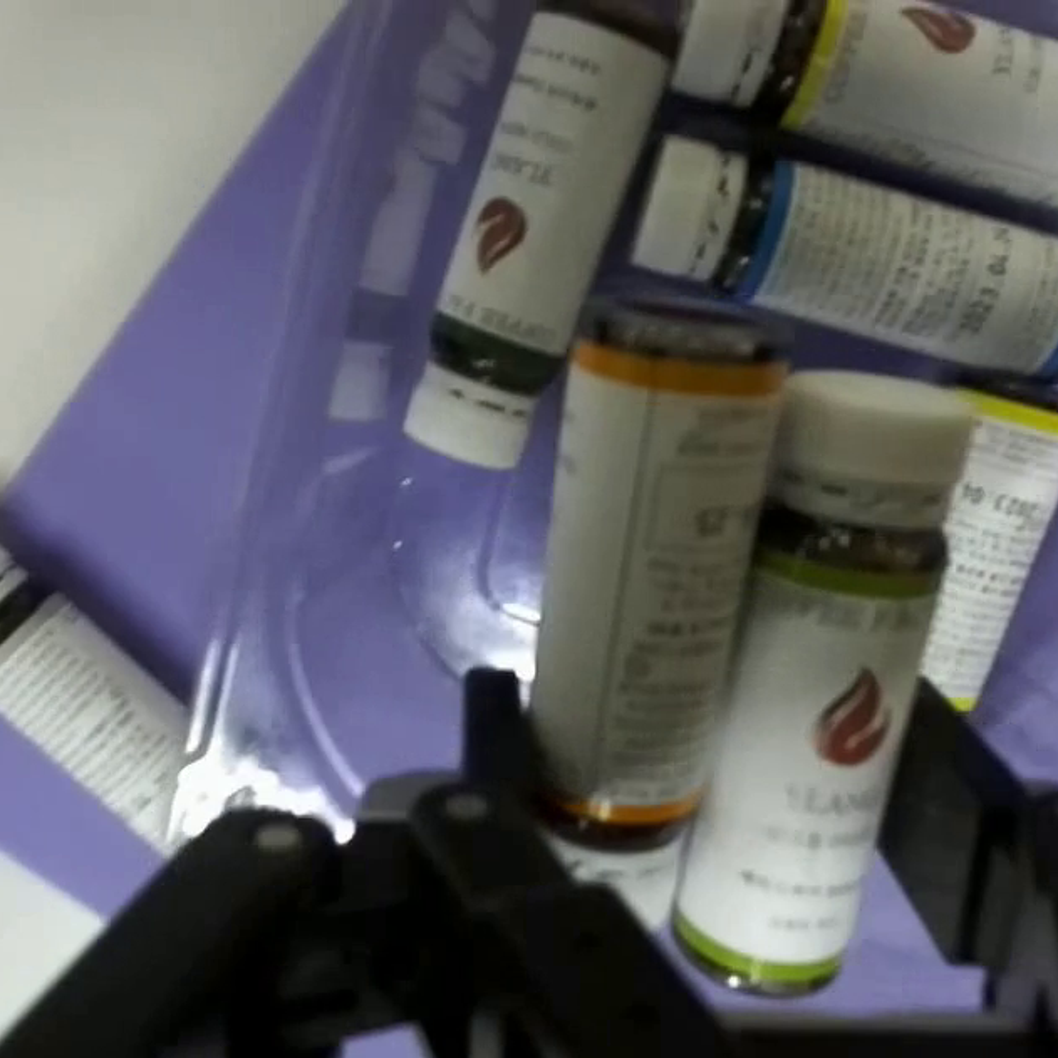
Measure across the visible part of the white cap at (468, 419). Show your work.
True size ≈ 2.1 cm
Endpoints: (410, 402), (528, 438)
Size in the image = √((528 - 410)² + (438 - 402)²) = 123 px
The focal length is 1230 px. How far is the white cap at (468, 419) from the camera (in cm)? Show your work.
Distance from the camera = focal length × true size / size in the image = 1230 × 2.1 / 123 = 21.0 cm
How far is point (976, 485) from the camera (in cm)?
21.5
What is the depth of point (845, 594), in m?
0.140
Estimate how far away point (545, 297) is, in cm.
20.2
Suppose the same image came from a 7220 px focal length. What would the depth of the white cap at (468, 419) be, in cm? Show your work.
Distance from the camera = focal length × true size / size in the image = 7220 × 2.1 / 123 = 123.3 cm
